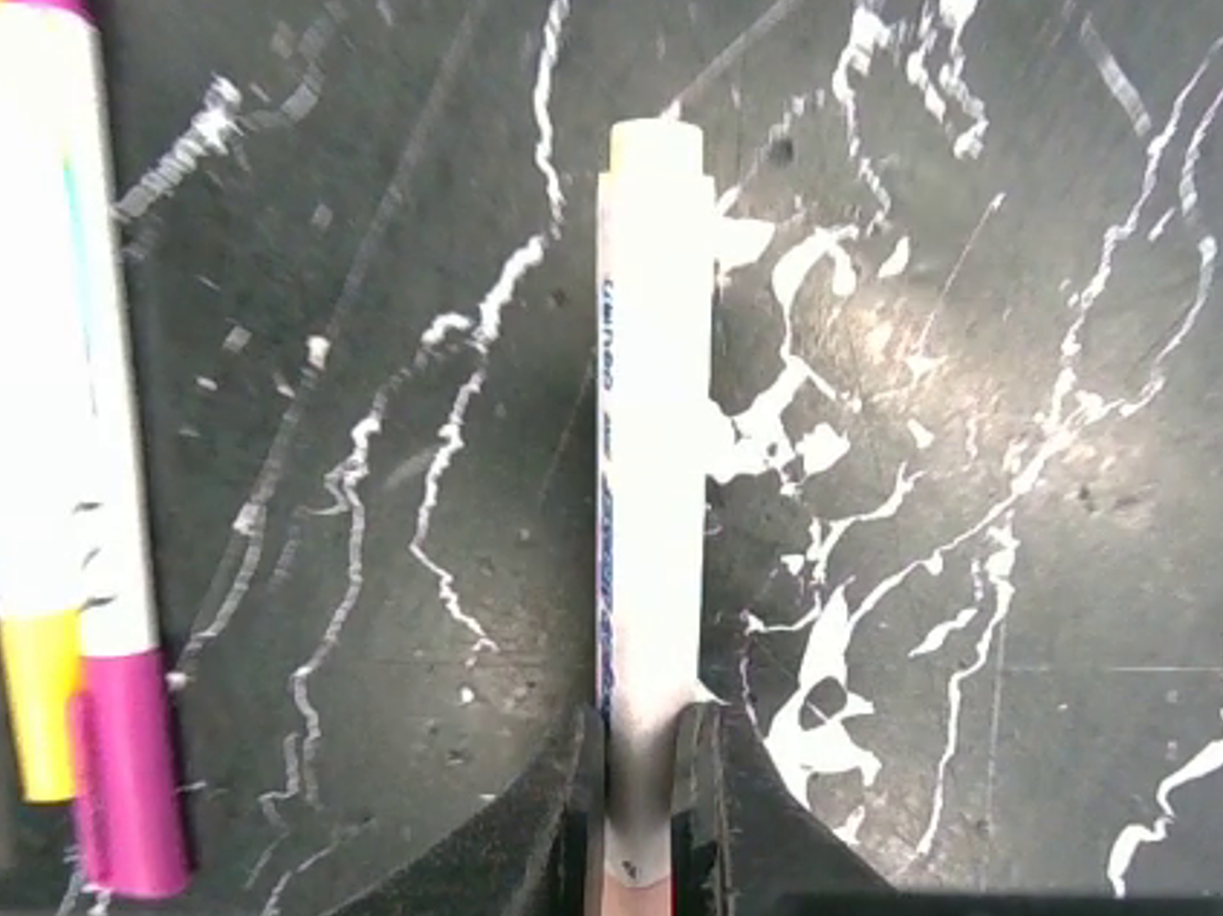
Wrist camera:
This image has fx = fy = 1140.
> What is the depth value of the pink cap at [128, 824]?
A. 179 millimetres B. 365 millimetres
A
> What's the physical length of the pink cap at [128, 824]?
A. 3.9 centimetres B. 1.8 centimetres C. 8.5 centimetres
A
